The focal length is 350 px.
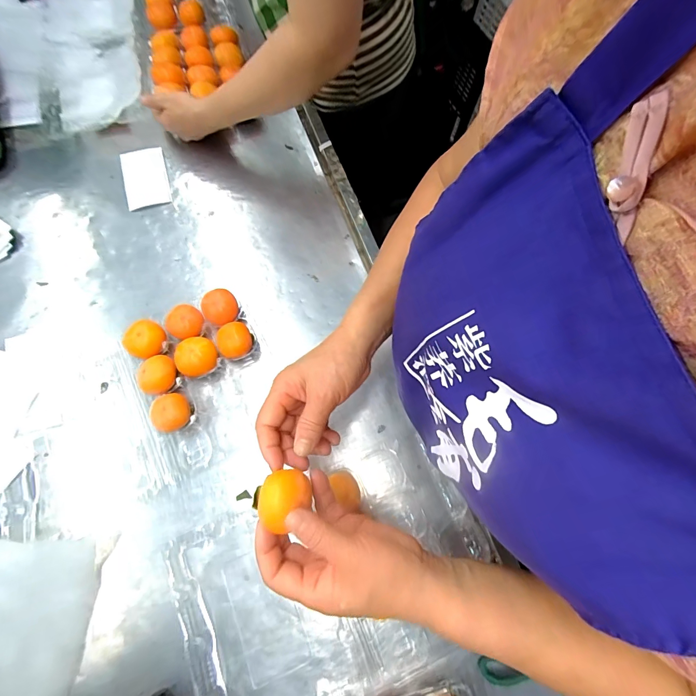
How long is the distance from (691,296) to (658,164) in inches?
2.22

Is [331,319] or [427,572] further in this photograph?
[331,319]

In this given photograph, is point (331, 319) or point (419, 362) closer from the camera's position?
point (419, 362)

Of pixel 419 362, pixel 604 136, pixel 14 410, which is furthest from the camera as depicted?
pixel 14 410

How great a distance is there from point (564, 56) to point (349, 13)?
0.34 meters

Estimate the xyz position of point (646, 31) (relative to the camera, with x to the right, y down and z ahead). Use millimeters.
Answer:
(119, -126, 138)

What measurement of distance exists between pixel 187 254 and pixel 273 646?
520 millimetres

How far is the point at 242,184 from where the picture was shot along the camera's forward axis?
0.59 metres

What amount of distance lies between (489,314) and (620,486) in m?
0.10

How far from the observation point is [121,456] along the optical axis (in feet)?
1.44

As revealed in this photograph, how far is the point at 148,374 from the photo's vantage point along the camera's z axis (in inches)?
17.00

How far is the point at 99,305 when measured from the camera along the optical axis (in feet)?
1.66

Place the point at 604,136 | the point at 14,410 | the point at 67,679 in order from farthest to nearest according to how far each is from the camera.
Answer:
the point at 14,410, the point at 67,679, the point at 604,136

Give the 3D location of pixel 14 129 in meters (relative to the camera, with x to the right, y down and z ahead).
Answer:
(-0.569, -0.372, 0.593)

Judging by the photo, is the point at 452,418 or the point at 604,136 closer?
the point at 604,136

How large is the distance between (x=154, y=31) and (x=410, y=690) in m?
1.09

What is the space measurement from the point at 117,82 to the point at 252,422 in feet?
2.17

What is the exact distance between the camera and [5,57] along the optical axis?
0.62 m

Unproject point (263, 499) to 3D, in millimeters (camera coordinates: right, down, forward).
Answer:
(-67, 120, 275)

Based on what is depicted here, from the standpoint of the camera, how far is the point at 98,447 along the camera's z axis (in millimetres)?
444

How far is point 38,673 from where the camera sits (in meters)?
0.36

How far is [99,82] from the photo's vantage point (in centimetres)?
62.5

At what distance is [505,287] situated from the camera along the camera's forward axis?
19.2cm
